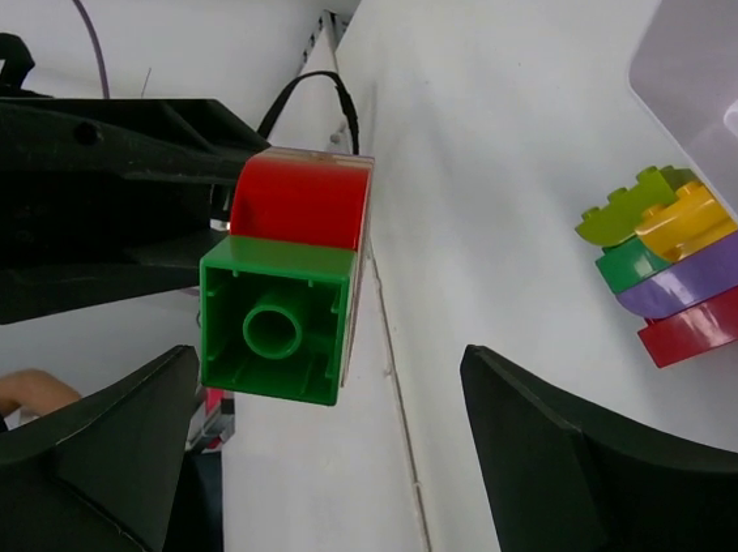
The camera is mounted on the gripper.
Query: Which direction must the purple lego at <713, 270> be moved, horizontally, to be centred in the photograph?
Result: left
Query: For a robot that picked up the green lego at <274, 296>, which way would it carry it to reach the purple lego at <713, 270>, left or right in the frame?
Result: right
Query: Horizontally in the image, is the green brick at <626, 264> on the left or the right of the green lego at <274, 296>?
Result: right
Query: Someone wants to drag the green lego at <274, 296> to the red lego at <713, 322>. Do they drag it right or left in the picture?
Result: right
Query: Is the 3 inches opening of the gripper too small for the green lego at <274, 296>?
Result: Nope
